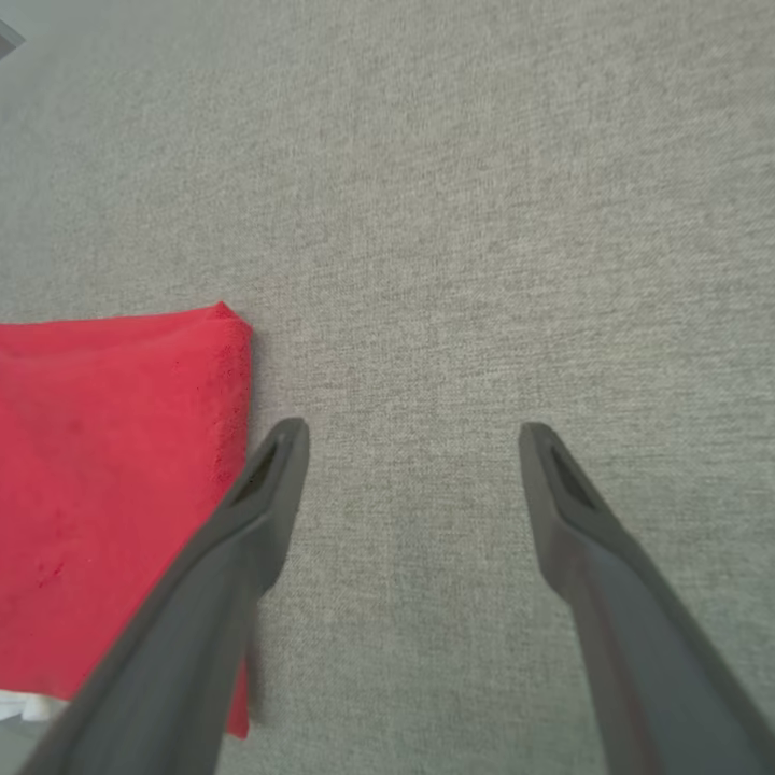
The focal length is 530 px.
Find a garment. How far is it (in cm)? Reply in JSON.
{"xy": [33, 445], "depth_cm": 18.7}
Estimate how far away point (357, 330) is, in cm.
16.9
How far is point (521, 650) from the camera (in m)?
0.13
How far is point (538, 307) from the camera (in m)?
0.14
